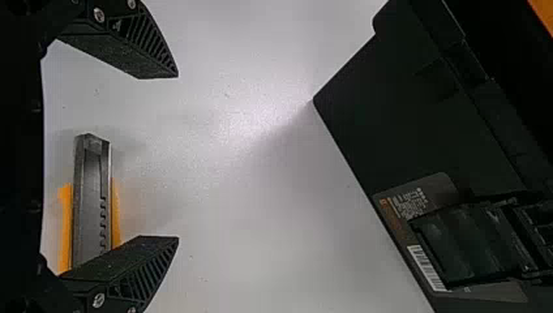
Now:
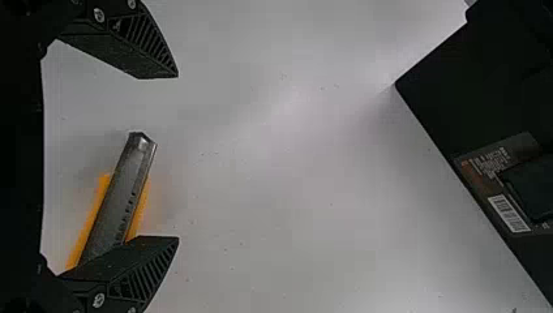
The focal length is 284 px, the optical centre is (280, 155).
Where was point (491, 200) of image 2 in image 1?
[410, 249]
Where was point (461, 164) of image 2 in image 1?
[379, 203]
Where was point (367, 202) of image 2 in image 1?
[241, 247]
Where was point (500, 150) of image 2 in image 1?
[417, 191]
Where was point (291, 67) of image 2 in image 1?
hidden
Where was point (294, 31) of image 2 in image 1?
[188, 31]
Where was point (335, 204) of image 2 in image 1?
[192, 248]
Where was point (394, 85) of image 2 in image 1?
[312, 103]
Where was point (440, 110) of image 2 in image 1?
[357, 137]
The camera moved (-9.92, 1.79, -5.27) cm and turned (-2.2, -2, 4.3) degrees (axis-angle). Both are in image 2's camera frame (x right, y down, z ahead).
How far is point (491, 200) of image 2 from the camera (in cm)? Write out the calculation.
Same point in image 1: (410, 249)
Lens distortion: small
Without the rotation = (410, 249) rotated by (2.2, 2, -4.3) degrees = (427, 228)
Shift in x = 427 - 491 = -64 px
Pixels from centre = 427 - 280 = 147 px
Depth = (focal length · move right - pixels from centre · move ahead) / shift = (284 · (-9.92) - 147 · (-5.27)) / (-64) = (-2817.28 - (-774.69)) / (-64) = -2042.59 / (-64) = 31.9 cm
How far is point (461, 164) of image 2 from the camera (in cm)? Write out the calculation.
Same point in image 1: (379, 203)
Lens distortion: small
Without the rotation = (379, 203) rotated by (2.2, 2, -4.3) degrees = (393, 184)
Shift in x = 393 - 461 = -68 px
Pixels from centre = 393 - 280 = 113 px
Depth = (focal length · move right - pixels from centre · move ahead) / shift = (284 · (-9.92) - 113 · (-5.27)) / (-68) = (-2817.28 - (-595.51)) / (-68) = -2221.77 / (-68) = 32.7 cm
